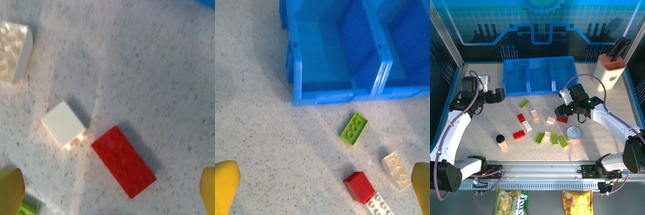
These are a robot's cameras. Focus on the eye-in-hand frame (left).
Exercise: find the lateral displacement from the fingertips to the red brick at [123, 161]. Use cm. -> Right by 1.3 cm.
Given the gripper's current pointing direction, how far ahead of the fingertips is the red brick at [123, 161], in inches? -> Approx. 3.3 in.
